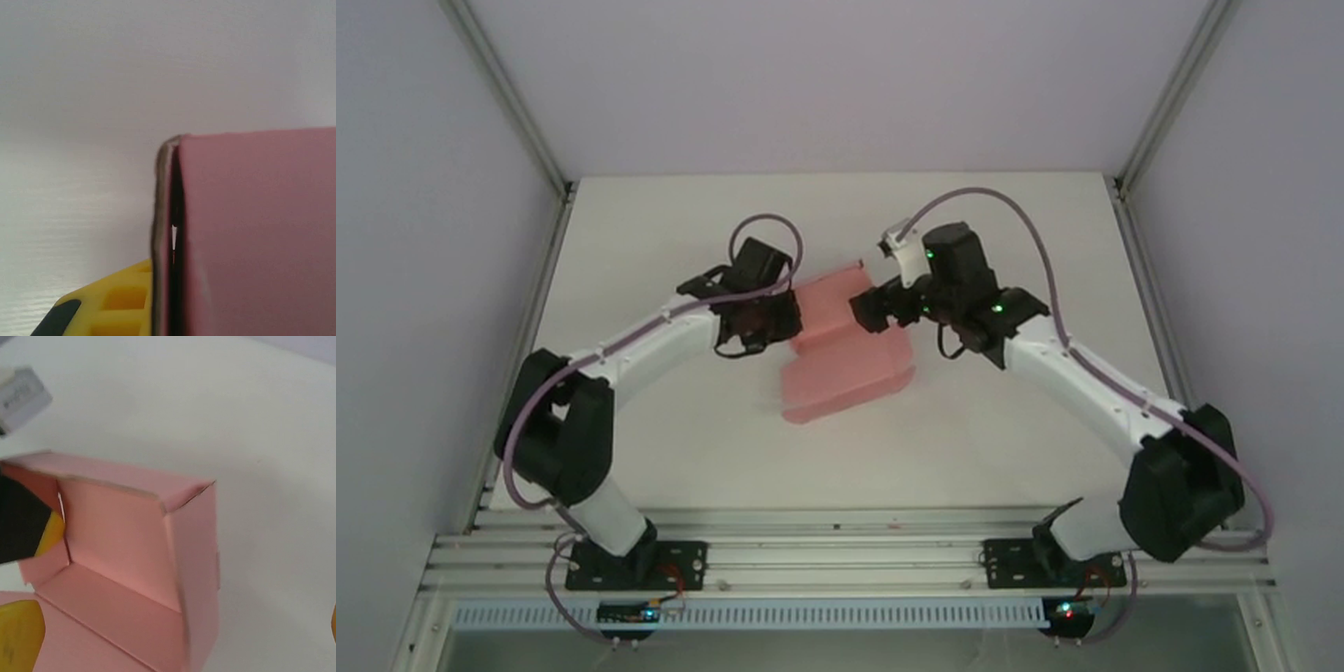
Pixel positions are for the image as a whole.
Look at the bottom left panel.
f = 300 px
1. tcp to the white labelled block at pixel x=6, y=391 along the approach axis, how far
10.6 cm.
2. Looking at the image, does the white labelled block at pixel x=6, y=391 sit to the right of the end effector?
No.
